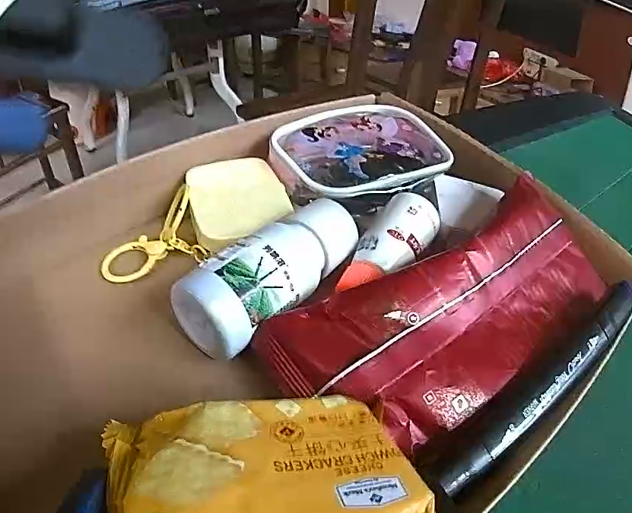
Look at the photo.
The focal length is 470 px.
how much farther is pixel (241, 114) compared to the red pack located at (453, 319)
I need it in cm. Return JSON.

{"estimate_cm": 96}

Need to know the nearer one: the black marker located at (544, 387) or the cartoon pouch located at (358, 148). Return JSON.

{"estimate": "black marker"}

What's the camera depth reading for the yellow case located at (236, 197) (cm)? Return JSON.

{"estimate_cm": 22}

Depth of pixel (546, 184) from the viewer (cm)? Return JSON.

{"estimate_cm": 34}

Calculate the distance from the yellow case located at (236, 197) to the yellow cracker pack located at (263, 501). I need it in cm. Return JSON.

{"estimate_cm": 16}

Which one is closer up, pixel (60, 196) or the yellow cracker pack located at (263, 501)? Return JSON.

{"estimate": "yellow cracker pack located at (263, 501)"}

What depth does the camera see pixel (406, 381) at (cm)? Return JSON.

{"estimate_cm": 14}

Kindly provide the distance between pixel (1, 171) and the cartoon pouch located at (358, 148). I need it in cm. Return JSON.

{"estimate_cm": 146}

